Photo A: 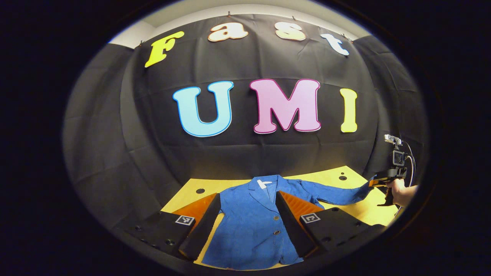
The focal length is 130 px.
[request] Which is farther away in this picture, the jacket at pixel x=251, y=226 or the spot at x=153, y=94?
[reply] spot at x=153, y=94
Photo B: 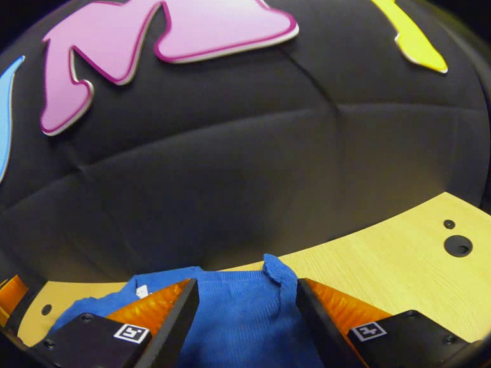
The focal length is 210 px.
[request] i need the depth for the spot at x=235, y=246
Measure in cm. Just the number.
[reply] 29.2
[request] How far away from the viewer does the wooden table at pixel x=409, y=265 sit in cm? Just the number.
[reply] 19.0
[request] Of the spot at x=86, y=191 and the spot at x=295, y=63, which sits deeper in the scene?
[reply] spot at x=86, y=191
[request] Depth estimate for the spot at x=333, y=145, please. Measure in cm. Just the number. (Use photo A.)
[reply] 62.5
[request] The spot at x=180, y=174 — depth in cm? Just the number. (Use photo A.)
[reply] 76.3
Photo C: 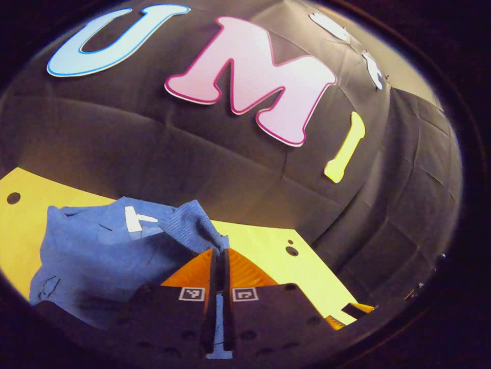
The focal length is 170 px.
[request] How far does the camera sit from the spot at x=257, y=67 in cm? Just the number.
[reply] 23.7
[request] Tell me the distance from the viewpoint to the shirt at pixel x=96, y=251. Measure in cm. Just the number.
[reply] 17.4
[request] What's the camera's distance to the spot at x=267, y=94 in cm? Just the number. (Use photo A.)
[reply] 53.7
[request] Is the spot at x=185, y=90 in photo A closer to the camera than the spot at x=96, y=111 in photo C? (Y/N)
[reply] N
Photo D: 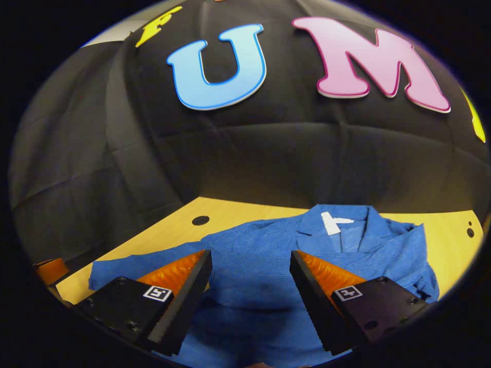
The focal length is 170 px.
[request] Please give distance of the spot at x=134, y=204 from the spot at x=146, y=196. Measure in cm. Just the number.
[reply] 7.5
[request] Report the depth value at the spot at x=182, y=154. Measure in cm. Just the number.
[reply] 54.7
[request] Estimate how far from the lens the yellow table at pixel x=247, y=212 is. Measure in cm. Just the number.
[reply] 50.2
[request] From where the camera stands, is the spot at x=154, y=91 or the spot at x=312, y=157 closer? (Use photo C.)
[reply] spot at x=154, y=91
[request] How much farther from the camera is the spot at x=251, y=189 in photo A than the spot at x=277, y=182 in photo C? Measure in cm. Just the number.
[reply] 13.3
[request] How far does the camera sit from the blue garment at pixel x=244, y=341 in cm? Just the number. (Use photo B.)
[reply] 15.8
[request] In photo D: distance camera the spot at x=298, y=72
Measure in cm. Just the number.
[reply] 27.5
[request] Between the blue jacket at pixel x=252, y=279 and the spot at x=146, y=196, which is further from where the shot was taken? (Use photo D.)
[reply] spot at x=146, y=196
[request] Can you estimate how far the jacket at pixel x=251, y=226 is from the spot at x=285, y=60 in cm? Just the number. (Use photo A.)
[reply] 85.4
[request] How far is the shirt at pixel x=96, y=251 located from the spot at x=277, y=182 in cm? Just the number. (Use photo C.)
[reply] 46.3
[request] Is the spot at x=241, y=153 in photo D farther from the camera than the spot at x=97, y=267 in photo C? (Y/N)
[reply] Y
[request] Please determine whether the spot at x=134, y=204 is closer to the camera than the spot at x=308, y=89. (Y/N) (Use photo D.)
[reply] N
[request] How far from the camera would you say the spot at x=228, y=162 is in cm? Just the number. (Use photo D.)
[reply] 49.5
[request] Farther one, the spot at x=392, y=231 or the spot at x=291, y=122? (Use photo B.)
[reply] spot at x=392, y=231
